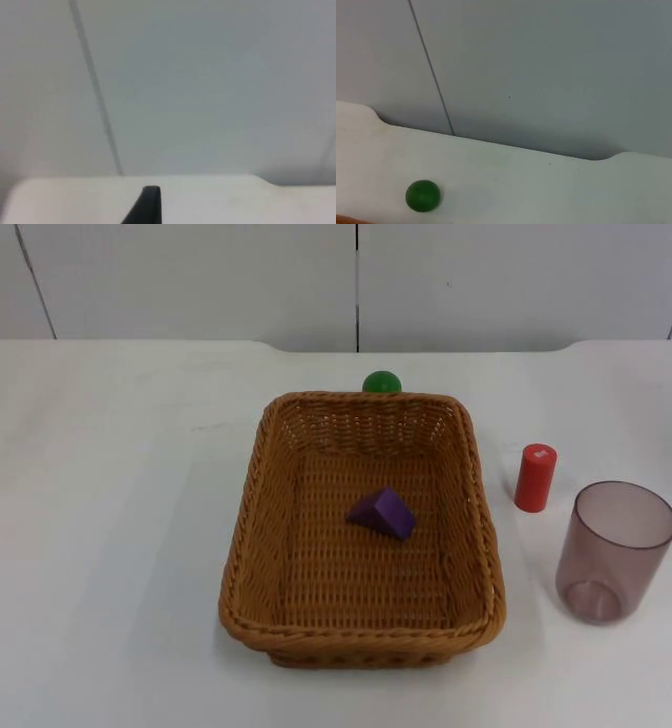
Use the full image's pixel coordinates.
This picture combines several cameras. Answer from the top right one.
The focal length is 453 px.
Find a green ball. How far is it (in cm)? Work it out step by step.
Pixel: (423, 196)
Endpoints: (424, 179), (424, 212)
Apparent size = 212 - 179 = 33 px
Physical size ≈ 4.4 cm
Depth = focal length × physical size / apparent size = 453 × 4.4 / 33 = 60.4 cm
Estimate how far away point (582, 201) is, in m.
0.648
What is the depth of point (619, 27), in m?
0.519
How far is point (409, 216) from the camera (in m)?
0.632
